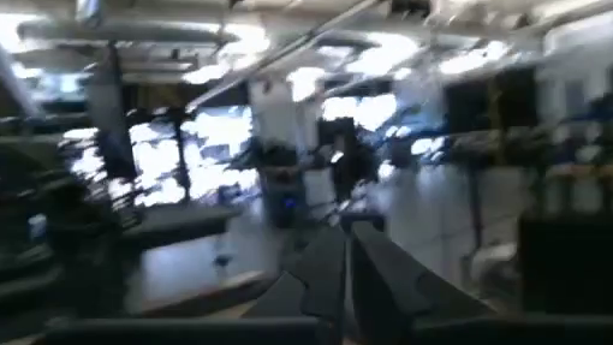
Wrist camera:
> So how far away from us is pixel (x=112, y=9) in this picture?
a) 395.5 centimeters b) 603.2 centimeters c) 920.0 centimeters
a
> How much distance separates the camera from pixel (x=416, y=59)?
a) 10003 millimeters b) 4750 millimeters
b
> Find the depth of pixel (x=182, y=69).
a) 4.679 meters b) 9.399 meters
a
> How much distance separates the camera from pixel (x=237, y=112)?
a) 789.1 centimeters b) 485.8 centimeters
b
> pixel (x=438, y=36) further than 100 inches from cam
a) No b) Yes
b
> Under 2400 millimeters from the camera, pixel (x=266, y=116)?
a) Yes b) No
b
